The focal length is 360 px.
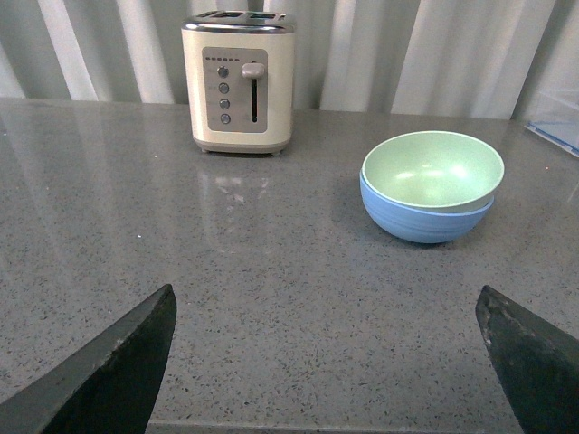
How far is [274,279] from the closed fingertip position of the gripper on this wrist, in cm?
22.8

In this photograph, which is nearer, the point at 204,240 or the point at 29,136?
the point at 204,240

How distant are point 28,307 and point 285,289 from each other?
0.208 m

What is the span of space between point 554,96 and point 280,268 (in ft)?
2.507

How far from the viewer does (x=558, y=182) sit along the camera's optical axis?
52.6cm

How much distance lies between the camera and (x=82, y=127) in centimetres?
64.3

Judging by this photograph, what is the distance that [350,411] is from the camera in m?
0.226

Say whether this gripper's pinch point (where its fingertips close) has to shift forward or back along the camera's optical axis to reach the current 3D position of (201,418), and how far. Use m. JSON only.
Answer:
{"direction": "forward", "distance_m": 0.118}

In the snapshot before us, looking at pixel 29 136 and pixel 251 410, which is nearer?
pixel 251 410

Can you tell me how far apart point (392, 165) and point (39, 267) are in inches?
14.94

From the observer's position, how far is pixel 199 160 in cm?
53.9

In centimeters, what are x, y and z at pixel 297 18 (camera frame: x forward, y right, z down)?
(68.6, 1.5, -39.0)

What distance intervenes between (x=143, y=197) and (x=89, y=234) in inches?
3.36

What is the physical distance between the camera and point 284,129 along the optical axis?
531 mm

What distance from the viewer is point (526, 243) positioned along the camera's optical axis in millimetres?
389

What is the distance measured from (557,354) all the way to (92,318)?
0.297 metres

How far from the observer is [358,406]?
0.753 feet

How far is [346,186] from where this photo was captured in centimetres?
48.5

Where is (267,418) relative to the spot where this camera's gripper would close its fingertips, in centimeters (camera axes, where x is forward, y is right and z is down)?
(12.0, -2.2, 9.9)

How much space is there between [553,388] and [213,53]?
1.581 feet

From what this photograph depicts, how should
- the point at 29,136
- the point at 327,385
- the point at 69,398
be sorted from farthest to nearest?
the point at 29,136 → the point at 327,385 → the point at 69,398

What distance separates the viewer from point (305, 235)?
0.385m

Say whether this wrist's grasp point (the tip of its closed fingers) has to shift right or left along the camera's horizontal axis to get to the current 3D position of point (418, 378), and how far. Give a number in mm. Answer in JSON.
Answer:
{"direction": "right", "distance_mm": 80}

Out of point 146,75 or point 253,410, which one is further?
point 146,75

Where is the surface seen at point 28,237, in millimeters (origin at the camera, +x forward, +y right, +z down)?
(365, -266, 15)

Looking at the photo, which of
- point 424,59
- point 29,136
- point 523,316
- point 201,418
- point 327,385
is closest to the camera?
point 523,316

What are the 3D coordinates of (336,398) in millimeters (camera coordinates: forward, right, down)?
(233, 30, 114)
